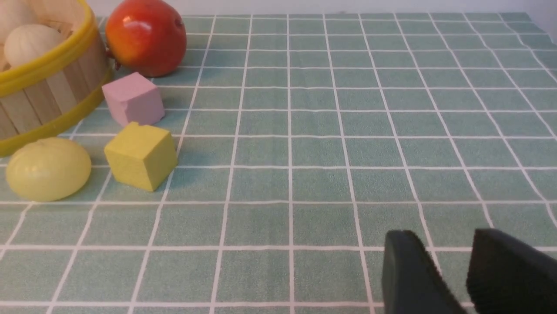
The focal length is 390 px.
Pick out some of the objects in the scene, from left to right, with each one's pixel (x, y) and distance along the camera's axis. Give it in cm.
- yellow wooden basket: [43, 97], 33.5 cm
- yellow potato: [51, 169], 28.3 cm
- pink cube: [133, 97], 34.0 cm
- yellow cube: [141, 157], 28.7 cm
- red apple: [148, 38], 38.1 cm

